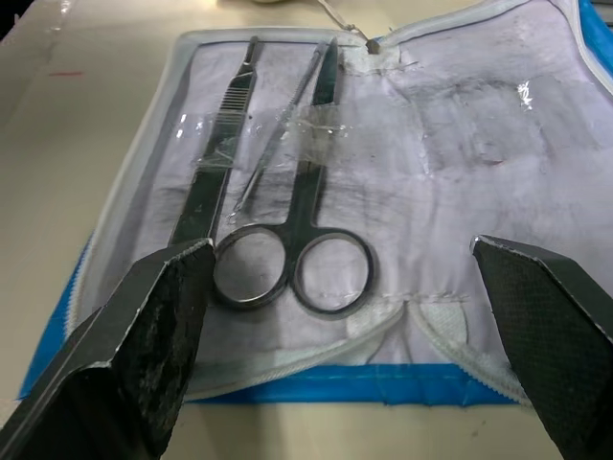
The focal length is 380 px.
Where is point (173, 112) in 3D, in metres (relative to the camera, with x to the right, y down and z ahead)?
(-0.046, -0.040, 0.130)

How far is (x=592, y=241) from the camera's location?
8.5 cm

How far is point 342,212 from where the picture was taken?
0.334 ft

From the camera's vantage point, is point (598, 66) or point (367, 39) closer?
point (598, 66)

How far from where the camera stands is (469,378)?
0.075 metres

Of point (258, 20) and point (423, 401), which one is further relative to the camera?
point (258, 20)

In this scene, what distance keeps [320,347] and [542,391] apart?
0.045m

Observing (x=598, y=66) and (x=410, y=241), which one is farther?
(x=598, y=66)

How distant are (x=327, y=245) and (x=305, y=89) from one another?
65mm

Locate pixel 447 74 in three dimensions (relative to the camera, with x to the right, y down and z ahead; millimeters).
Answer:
(49, -52, 128)

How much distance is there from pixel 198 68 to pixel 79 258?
86 millimetres

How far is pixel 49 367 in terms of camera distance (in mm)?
55

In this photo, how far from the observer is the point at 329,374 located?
79mm

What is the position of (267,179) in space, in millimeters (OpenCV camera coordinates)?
(-11, -14, 110)

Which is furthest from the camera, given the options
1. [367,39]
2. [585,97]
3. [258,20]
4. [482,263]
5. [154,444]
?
[258,20]

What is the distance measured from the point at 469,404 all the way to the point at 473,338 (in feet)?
0.043

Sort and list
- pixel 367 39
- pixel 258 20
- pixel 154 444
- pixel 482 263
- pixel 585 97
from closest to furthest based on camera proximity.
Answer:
pixel 154 444, pixel 482 263, pixel 585 97, pixel 367 39, pixel 258 20

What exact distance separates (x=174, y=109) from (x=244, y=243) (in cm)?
6.3

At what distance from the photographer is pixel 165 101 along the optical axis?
131mm

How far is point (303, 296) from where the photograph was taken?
0.089 meters

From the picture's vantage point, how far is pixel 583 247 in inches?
3.32

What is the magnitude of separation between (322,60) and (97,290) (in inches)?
4.38

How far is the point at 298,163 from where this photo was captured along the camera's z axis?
113 mm
